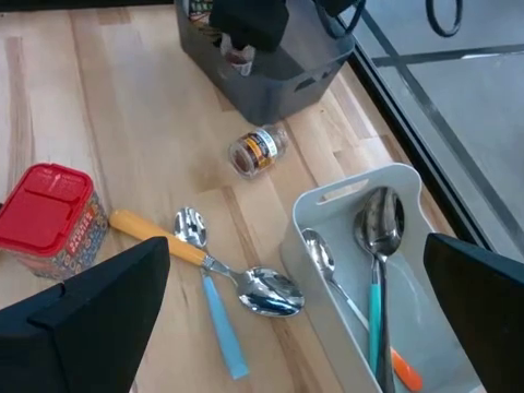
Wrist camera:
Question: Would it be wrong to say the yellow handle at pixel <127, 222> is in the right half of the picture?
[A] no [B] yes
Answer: B

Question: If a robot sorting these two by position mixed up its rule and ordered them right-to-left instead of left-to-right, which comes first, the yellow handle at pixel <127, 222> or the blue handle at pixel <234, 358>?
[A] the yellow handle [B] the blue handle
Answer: B

